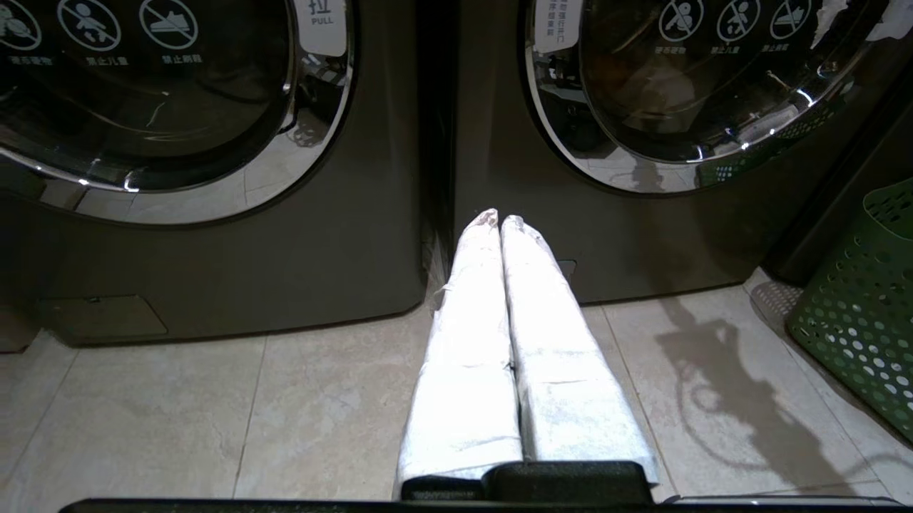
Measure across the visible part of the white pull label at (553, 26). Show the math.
True size ≈ 5.4 cm
Edges: (534, 26), (578, 26)
Size in pixels = 578 - 534 = 44 px
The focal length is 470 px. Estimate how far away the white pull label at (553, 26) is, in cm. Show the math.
Distance from the camera = focal length * true size / size in pixels = 470 * 5.4 / 44 = 57.7 cm
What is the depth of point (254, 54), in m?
0.54
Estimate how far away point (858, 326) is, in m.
0.78
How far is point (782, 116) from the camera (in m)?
0.69
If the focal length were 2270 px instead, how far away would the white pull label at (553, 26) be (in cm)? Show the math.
Distance from the camera = focal length * true size / size in pixels = 2270 * 5.4 / 44 = 278.6 cm
